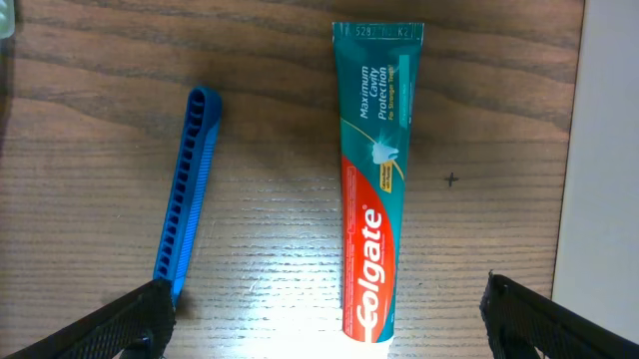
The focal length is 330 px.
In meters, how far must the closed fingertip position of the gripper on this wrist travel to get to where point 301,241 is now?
0.05

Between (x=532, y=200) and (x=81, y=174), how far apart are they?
7.53 inches

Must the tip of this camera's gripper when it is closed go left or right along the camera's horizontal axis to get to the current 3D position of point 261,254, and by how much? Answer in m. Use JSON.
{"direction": "left", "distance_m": 0.025}

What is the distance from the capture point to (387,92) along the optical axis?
11.8 centimetres

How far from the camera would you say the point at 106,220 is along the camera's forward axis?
5.31 inches

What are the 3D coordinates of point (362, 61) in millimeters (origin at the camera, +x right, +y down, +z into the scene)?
(15, -44, 118)

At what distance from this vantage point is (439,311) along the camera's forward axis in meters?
0.15

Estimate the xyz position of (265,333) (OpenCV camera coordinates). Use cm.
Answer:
(-2.6, 7.0, 14.7)

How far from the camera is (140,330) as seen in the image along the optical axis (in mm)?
84

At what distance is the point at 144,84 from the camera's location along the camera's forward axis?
0.13 meters

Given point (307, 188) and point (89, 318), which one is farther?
point (307, 188)

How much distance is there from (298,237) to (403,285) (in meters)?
0.05

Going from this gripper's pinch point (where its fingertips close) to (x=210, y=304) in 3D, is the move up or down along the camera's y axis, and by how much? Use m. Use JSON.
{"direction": "down", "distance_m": 0.022}

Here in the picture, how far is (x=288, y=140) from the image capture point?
0.13 meters

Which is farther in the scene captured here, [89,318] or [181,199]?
[181,199]

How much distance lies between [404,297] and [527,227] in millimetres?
63

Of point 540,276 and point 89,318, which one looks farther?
point 540,276

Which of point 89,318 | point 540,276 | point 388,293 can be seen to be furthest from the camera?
point 540,276

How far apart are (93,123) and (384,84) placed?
0.12 m

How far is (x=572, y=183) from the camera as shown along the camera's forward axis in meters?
0.14

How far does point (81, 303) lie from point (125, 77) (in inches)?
3.93

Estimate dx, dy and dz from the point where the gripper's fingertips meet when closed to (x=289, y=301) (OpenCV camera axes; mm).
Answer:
(-14, 21, 49)

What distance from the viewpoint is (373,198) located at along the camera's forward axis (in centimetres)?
11.9

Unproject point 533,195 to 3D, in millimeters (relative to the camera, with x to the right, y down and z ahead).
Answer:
(92, 7, 140)

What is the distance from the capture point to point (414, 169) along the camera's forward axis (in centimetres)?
13.6

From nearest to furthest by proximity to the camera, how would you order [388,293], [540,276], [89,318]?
[89,318] < [388,293] < [540,276]

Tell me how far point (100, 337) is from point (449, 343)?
0.466 feet
